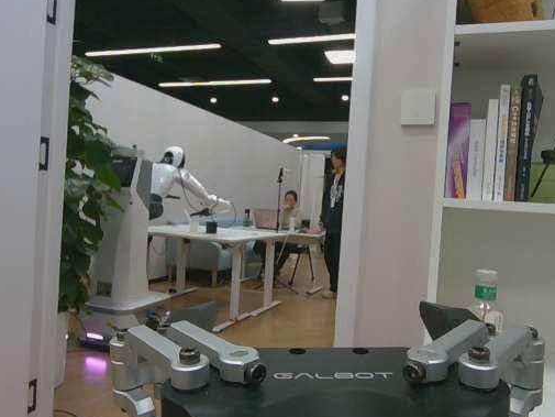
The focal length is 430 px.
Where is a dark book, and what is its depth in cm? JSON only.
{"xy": [531, 108], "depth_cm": 86.3}
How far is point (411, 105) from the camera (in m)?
1.129
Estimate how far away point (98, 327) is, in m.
2.810
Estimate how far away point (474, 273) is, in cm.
106.9
